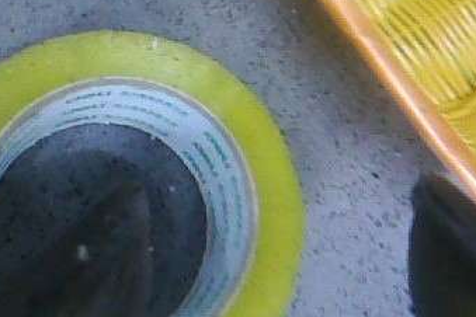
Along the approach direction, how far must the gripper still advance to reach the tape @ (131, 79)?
100 millimeters
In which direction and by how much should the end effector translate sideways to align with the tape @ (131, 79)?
left: 44 millimeters
